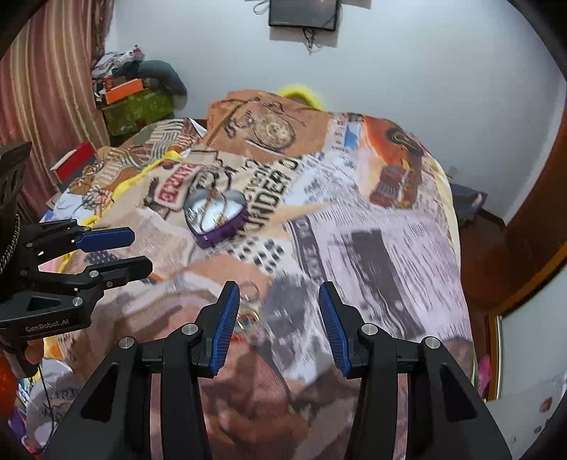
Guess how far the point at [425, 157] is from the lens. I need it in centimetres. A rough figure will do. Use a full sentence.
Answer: The distance from the camera to the point at [425, 157] is 53 cm.
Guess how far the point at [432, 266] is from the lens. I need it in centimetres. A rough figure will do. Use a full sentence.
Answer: The distance from the camera to the point at [432, 266] is 26 cm.
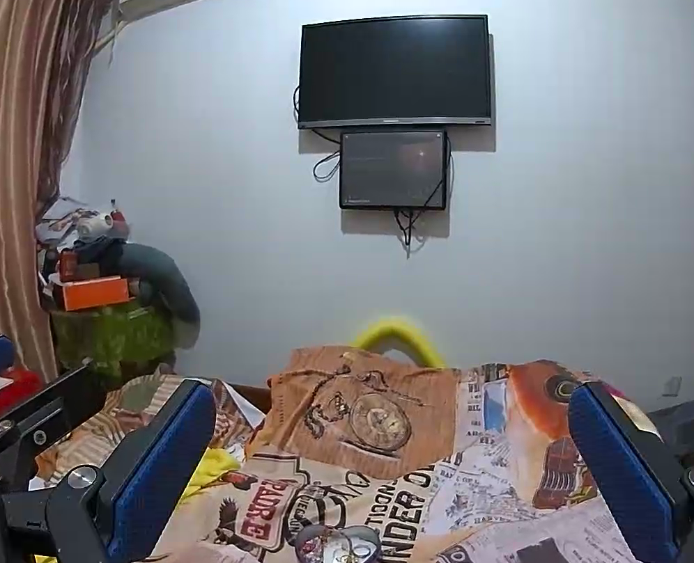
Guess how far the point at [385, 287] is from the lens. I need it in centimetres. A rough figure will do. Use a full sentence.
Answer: The distance from the camera to the point at [385, 287] is 165 cm.
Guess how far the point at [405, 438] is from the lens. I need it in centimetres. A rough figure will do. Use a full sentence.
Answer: The distance from the camera to the point at [405, 438] is 80 cm.
